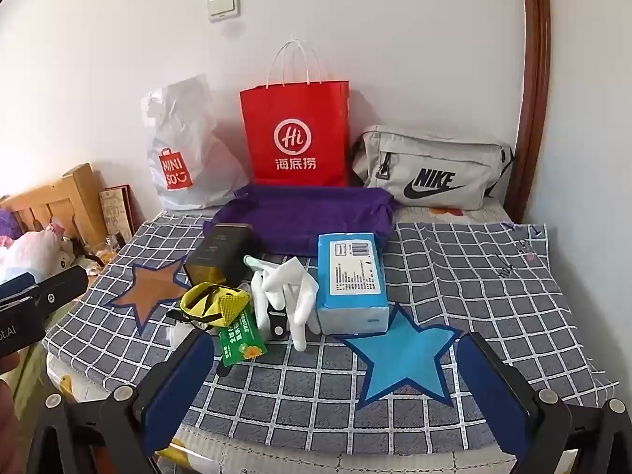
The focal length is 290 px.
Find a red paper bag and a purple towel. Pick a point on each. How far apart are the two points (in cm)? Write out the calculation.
Red paper bag: at (296, 124), depth ~ 58.7 cm
Purple towel: at (286, 217), depth ~ 61.3 cm
Offset in the image plane ~ 20.5 cm
Depth offset = 61.3 - 58.7 = 2.6 cm
Straight-line distance = sqrt(offset in the image plane**2 + depth offset**2) = sqrt(20.5**2 + 2.6**2) = 20.7 cm
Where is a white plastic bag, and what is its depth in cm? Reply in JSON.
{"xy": [195, 173], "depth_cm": 58.2}
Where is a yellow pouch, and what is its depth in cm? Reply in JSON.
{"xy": [211, 304], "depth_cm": 36.6}
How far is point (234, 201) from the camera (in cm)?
60.4
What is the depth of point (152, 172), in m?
0.622
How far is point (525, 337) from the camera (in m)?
0.339
